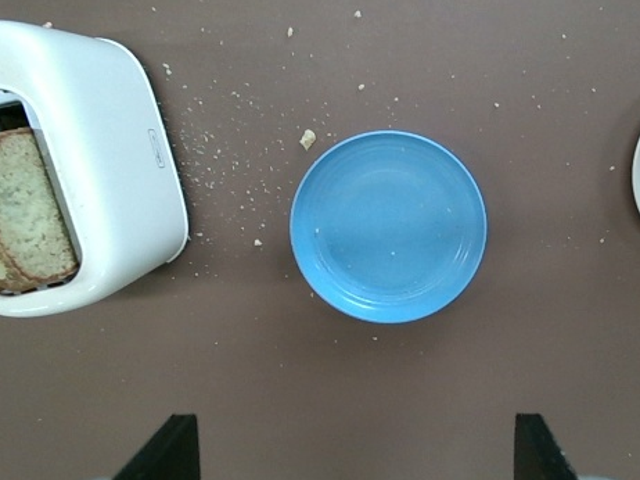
<question>If the gripper closed right now aiming at the white toaster, on which side of the gripper, from the camera's view, would the white toaster be left behind, left or right? Format: JSON</question>
<answer>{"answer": "left"}</answer>
<question>Want the white toaster closer to the image centre? Push it from which side, right or left? Format: JSON</question>
<answer>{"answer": "left"}</answer>
